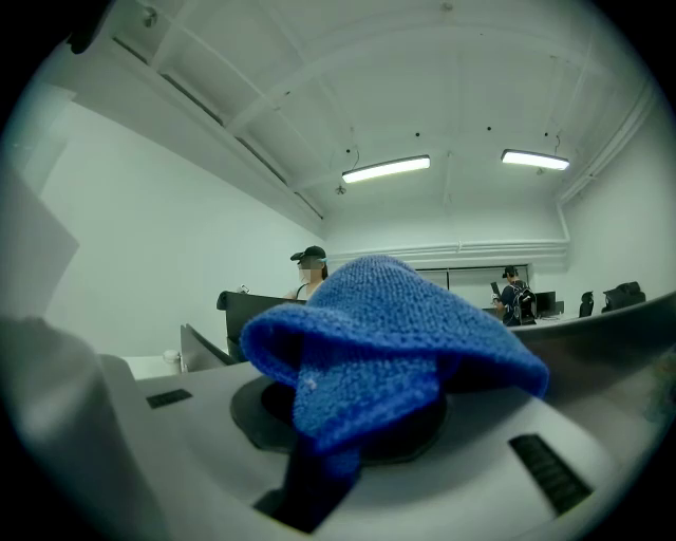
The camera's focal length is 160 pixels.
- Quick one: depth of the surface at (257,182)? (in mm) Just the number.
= 2195
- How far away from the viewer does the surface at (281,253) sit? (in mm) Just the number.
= 2381
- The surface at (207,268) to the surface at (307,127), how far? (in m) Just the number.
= 2.218
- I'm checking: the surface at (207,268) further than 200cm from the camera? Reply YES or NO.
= NO.
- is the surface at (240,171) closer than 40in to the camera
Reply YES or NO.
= NO.
